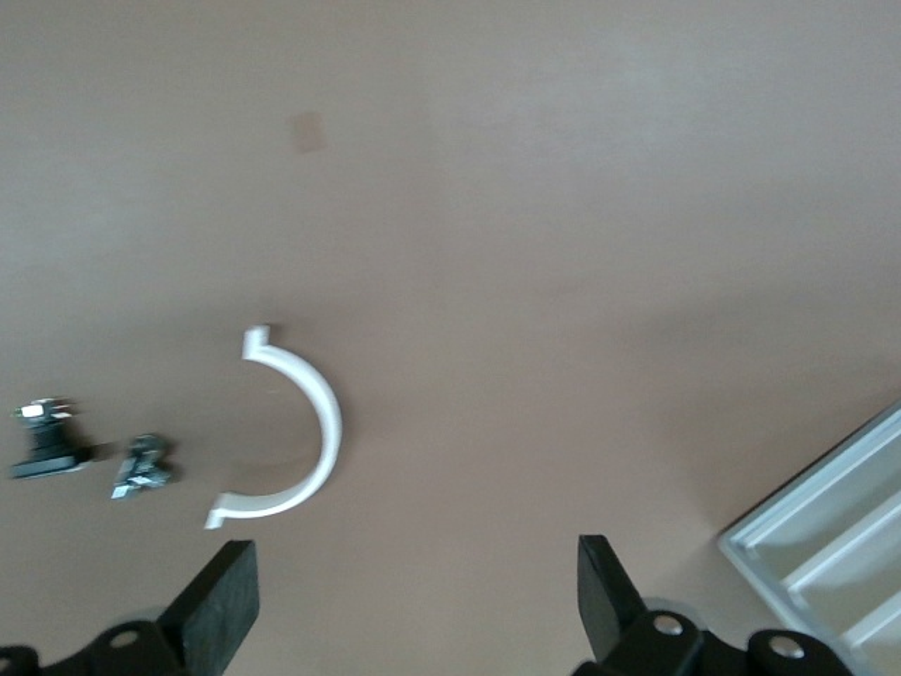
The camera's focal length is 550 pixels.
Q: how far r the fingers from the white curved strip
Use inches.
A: ~15.5 in
